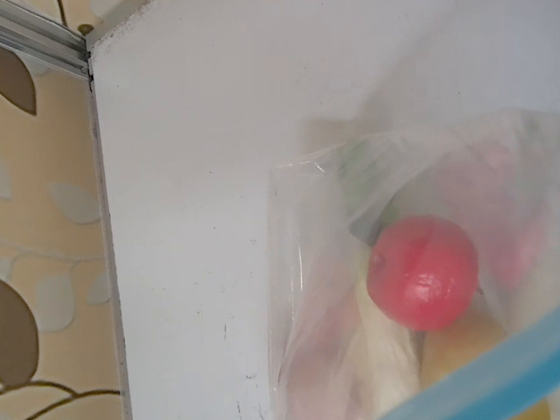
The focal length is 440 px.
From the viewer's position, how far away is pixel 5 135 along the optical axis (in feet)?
1.69

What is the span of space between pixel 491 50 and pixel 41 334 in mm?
492

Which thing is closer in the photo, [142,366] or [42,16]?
[142,366]

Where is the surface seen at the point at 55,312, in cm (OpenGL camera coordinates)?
(-25.5, -11.1, -49.6)

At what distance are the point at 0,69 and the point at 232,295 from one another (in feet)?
1.26

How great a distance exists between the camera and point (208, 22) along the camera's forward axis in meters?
0.45

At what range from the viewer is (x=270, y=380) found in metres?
0.36

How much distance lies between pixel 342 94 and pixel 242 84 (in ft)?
0.34

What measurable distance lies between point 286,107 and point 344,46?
0.211ft

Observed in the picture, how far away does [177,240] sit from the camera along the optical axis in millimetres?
440

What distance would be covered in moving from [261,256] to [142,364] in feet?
0.61

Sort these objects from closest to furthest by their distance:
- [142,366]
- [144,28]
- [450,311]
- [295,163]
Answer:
[450,311], [295,163], [142,366], [144,28]

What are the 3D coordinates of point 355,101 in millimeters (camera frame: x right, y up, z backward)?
(58, 76, -348)

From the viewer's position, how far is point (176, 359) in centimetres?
42.6

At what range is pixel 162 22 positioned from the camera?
0.49 meters

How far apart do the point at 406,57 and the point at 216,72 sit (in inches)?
7.28

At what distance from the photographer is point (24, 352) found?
456 millimetres

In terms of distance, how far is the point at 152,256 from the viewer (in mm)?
459

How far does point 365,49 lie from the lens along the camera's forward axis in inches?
13.70

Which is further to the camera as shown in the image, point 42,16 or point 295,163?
point 42,16

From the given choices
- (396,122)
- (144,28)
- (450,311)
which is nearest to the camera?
(450,311)

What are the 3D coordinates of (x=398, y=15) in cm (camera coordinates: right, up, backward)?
(8.7, 13.1, -33.7)

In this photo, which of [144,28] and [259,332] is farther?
[144,28]
